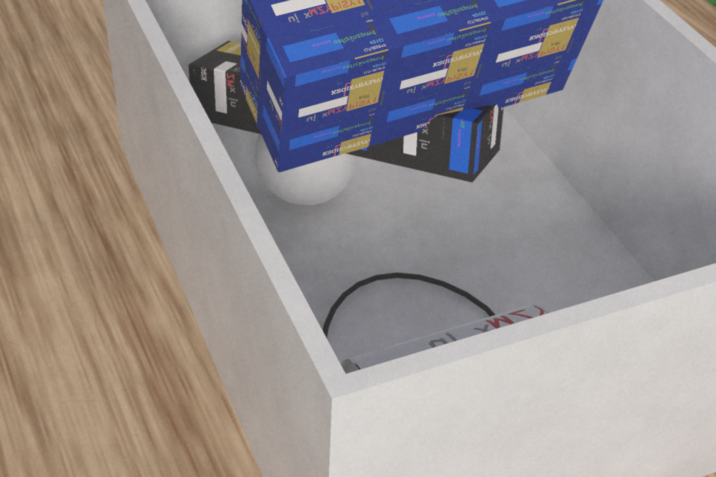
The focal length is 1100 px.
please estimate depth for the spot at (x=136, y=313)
About 687 mm
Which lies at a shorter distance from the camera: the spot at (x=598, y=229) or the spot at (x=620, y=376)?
The spot at (x=620, y=376)
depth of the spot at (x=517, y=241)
About 746 mm
